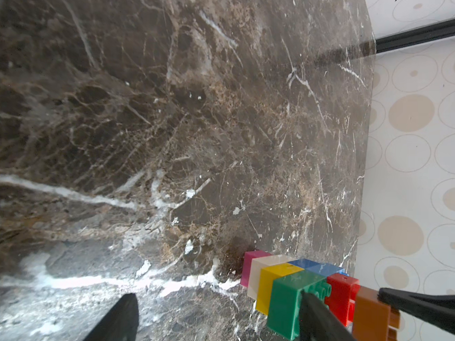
| the yellow brick at (274, 272) L/R of the jaws | Right |
| the yellow brick at (274, 272) ahead of fingertips along the tool axis | 6.8 centimetres |
| lateral gap from the fingertips to the green brick at (306, 282) | Right by 6.7 centimetres |
| forward reach from the jaw tips to the green brick at (306, 282) | 5.9 centimetres |
